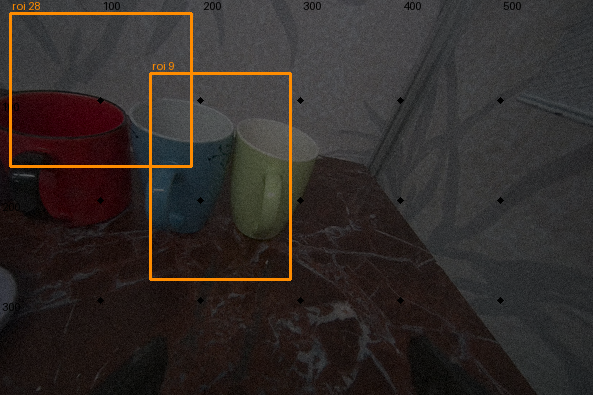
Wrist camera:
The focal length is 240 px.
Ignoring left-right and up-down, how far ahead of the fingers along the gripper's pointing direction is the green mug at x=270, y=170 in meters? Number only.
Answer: 0.135
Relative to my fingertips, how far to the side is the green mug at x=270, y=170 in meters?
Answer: left: 0.010
